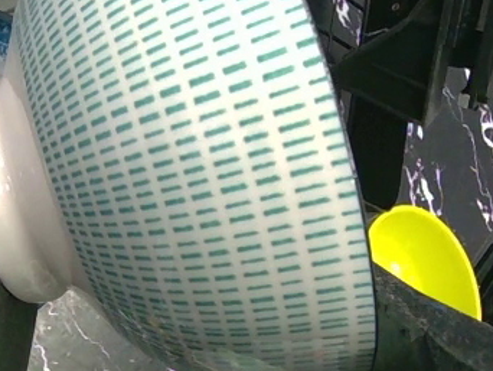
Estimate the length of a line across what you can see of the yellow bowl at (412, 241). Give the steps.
Actual size ≈ 8.5 cm
Edges: (375, 219), (477, 286)
Size in pixels = sqrt((477 - 375)^2 + (286 - 219)^2) = 122 px
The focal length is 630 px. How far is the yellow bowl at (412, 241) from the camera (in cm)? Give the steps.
Distance = focal length * actual size / size in pixels = 630 * 8.5 / 122 = 43.9 cm
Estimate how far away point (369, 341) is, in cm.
9.4
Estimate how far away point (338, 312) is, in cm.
8.9
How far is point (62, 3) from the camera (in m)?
0.093
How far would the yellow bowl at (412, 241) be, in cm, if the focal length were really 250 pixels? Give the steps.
Distance = focal length * actual size / size in pixels = 250 * 8.5 / 122 = 17.4 cm
